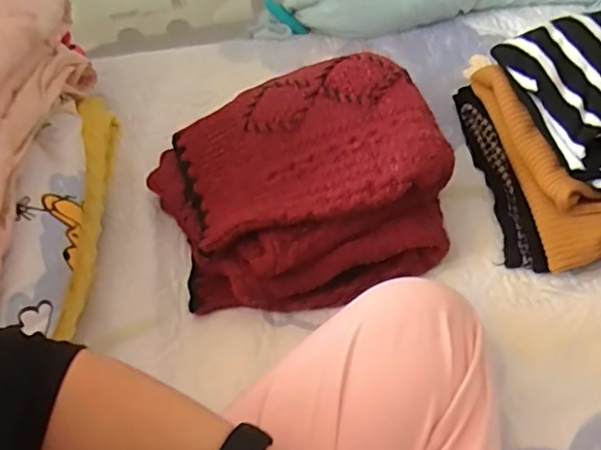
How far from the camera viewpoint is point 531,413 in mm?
497

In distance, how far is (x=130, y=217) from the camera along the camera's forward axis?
69.6cm

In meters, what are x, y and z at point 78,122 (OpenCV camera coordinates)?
(-0.251, -0.116, 0.700)

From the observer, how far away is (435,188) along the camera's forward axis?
0.562m

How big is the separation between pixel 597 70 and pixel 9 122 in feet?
1.861

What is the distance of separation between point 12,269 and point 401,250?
13.72 inches

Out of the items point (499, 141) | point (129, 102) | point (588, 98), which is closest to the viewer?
point (588, 98)

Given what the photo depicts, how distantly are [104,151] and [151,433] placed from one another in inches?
18.02

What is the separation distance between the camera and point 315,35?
83.8 cm

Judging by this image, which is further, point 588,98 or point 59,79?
point 59,79

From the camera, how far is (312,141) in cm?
60.1

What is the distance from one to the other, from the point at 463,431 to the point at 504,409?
0.133m

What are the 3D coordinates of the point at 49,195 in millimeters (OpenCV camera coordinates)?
(-239, -28, 588)

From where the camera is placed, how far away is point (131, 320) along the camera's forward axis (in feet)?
1.988

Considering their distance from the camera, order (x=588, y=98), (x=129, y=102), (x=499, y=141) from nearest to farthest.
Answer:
1. (x=588, y=98)
2. (x=499, y=141)
3. (x=129, y=102)

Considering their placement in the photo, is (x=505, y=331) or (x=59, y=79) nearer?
(x=505, y=331)

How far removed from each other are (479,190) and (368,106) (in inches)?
6.19

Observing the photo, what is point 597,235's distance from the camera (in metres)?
0.534

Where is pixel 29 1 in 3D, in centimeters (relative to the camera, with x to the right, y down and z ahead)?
(-29.0, -24.1, 66.9)

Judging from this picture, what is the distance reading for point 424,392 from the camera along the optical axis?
0.396m

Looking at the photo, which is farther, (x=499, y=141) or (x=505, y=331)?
(x=499, y=141)

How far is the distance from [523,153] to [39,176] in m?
0.479

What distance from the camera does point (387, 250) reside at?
55.8 centimetres
